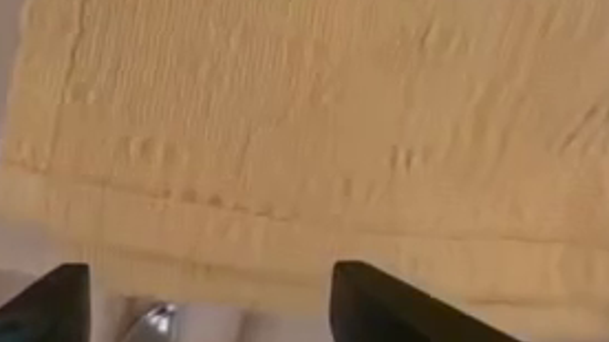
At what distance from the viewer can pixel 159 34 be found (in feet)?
0.590

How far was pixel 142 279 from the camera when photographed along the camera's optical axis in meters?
0.196

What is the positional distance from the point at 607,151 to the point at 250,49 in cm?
10.0

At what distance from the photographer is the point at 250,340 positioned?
0.682 ft

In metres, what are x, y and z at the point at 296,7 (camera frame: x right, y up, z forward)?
(-0.003, 0.041, 0.186)

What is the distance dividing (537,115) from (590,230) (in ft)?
0.123

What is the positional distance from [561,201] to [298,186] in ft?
0.236

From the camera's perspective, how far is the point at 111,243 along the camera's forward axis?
7.55 inches

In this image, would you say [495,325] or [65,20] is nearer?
[65,20]

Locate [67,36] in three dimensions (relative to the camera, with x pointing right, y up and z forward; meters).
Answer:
(-0.060, 0.034, 0.175)

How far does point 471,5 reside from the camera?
0.194 m

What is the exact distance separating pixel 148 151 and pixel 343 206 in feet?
0.181

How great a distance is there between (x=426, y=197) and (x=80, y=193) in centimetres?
9.4

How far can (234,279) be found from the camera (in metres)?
0.202

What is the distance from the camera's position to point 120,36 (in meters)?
0.178

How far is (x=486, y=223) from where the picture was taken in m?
0.212

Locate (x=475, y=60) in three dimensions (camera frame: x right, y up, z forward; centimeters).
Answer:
(4.2, 2.8, 19.8)

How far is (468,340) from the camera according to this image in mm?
84

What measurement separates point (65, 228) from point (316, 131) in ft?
0.239
